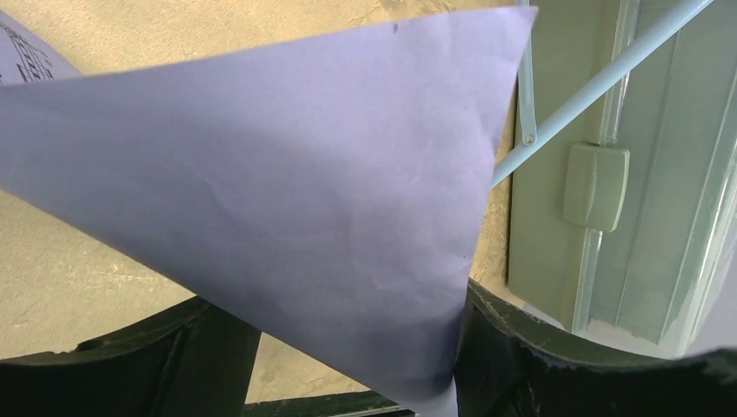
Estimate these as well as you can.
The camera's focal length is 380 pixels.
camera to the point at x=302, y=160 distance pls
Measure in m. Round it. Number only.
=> 0.09
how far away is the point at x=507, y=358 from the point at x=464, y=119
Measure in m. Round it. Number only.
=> 0.05
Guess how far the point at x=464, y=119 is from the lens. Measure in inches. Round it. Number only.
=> 3
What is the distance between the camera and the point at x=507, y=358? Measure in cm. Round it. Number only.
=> 8
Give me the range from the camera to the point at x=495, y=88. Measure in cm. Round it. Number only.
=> 9
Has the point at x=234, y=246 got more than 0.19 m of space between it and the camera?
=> No
